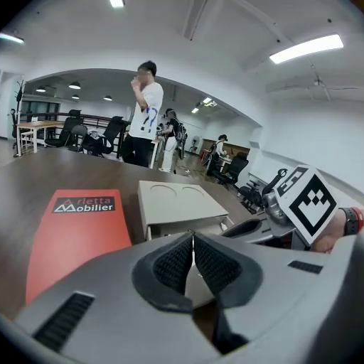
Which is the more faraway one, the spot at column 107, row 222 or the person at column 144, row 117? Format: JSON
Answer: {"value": "person at column 144, row 117"}
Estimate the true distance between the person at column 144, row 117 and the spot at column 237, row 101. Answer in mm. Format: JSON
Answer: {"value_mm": 2197}
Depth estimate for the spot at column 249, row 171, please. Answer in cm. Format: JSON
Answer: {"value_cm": 265.0}
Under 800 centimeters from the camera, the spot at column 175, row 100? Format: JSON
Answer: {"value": true}
